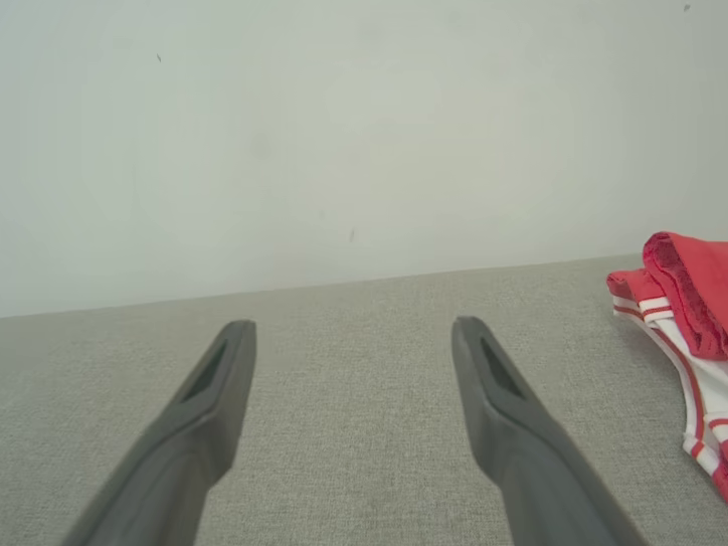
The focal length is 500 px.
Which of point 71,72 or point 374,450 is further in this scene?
point 71,72

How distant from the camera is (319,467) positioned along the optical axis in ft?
0.867

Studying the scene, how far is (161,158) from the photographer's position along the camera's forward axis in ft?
2.090

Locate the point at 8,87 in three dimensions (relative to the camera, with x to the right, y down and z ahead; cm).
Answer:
(-44.3, -23.0, 62.4)

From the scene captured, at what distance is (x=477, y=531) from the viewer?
0.214 meters

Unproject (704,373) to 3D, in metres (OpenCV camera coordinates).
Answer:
(0.179, 0.053, 0.250)

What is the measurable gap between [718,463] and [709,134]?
0.474m

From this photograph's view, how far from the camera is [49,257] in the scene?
0.712 metres

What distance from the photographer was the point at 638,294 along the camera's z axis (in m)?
0.293

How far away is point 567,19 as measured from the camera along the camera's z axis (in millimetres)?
529

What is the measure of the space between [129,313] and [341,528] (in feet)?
1.238

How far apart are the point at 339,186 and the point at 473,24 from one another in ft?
0.753

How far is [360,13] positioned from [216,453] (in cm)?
56.0

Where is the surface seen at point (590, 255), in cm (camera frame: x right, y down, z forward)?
(28.7, -2.2, 62.2)

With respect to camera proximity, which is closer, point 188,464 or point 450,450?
point 188,464

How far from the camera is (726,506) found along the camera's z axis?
8.03 inches

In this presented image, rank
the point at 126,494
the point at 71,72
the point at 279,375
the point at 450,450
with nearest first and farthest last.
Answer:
the point at 126,494 < the point at 450,450 < the point at 279,375 < the point at 71,72

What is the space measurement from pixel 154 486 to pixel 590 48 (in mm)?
604

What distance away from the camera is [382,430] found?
0.281m

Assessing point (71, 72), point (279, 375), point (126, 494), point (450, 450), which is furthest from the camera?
point (71, 72)

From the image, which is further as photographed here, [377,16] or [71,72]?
[71,72]

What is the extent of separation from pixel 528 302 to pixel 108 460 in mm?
323

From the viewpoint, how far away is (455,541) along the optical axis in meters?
0.212
